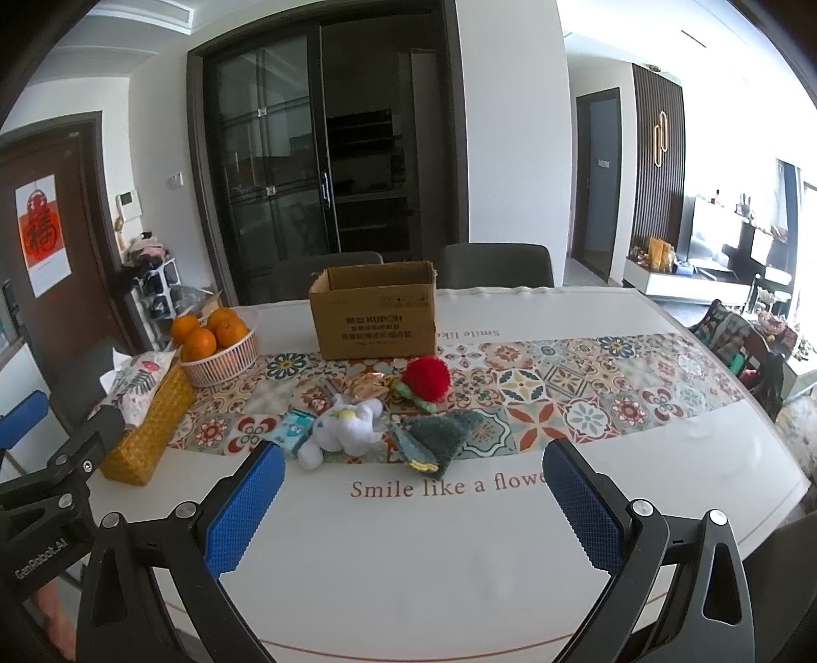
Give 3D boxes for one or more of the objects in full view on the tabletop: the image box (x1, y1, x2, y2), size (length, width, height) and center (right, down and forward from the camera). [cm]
1. white plush toy: [298, 394, 383, 470]; [14.8, 7.0, 6.4]; [-8.4, 14.5, 41.1] cm
2. gray cloth: [391, 410, 482, 479]; [11.2, 8.1, 5.6]; [3.4, 14.4, 40.6] cm

